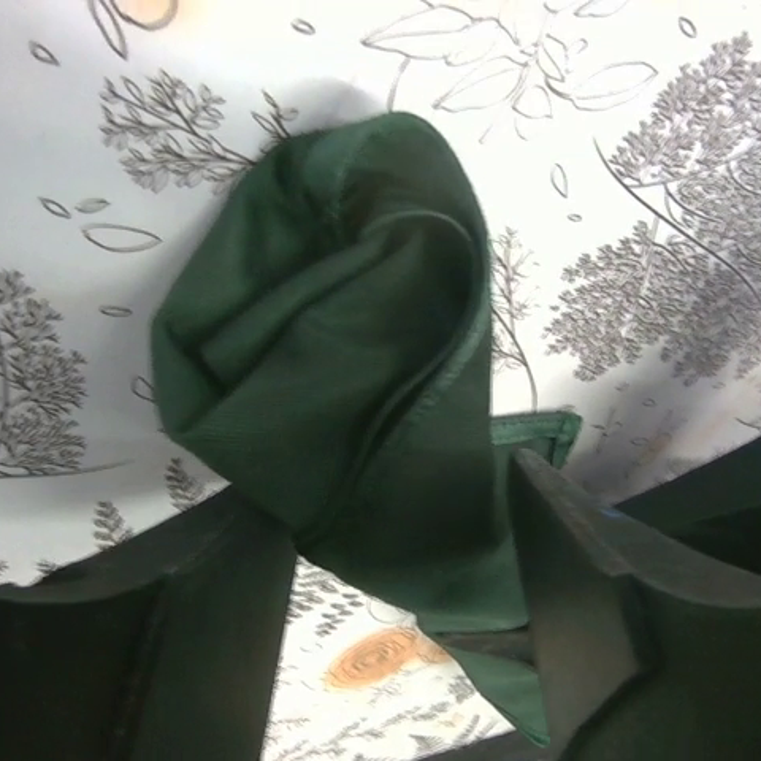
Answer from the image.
(1) my fingertips and the dark green napkin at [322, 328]: how far apart?
Solution: 2.1 inches
